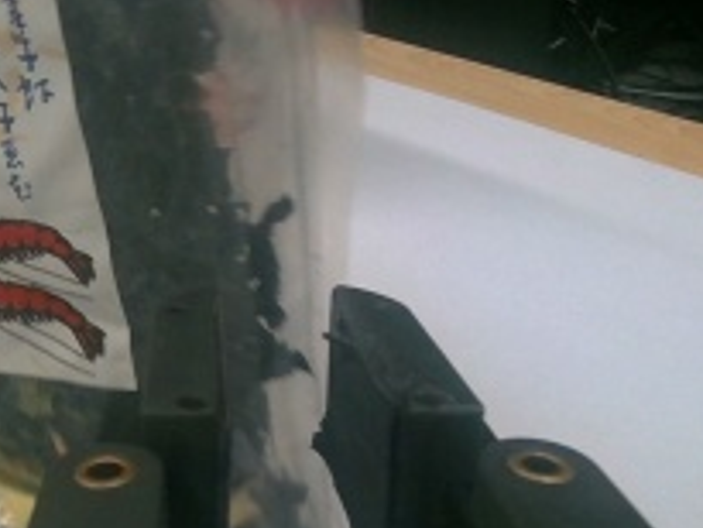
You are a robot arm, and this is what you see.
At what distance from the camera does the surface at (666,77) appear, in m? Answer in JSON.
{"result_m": 2.030}
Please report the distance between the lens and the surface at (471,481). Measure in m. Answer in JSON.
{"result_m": 0.081}
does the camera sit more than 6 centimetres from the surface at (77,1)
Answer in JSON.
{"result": true}
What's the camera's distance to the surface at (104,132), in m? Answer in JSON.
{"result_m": 0.127}
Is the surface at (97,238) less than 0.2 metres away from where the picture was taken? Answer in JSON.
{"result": true}
